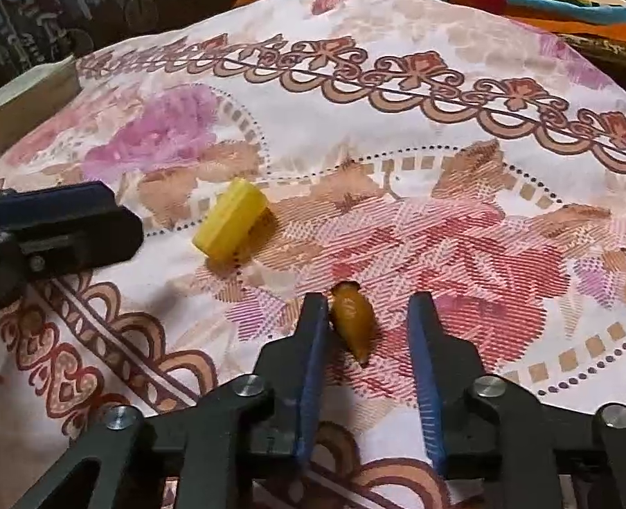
Q1. Let me know whether the pink floral cloth near <505, 122> is farther from the camera than 26cm. Write 1 for yes and 0 for no.
A1. 0

Q2. What's the distance between the pale rectangular block near <13, 111> and the small amber-brown oval scrap near <352, 319>?
A2. about 33.2cm

Q3. 45cm — is the pale rectangular block near <13, 111> closer than that to the camera? Write 1 for yes and 0 for no.
A3. 1

Q4. The surface at <43, 391> vs the surface at <594, 57>: is the first one nearer the camera? Write 1 for yes and 0 for no.
A4. 1

Q5. Of the two, the surface at <258, 197> and the small amber-brown oval scrap near <352, 319>, which one is farther back?
A5. the surface at <258, 197>

Q6. I'm checking: the surface at <560, 221> further than 23cm from the camera? Write 1 for yes and 0 for no.
A6. 0

Q7. What's nearer the camera in this picture, the surface at <476, 493> or the surface at <100, 95>?
A7. the surface at <476, 493>

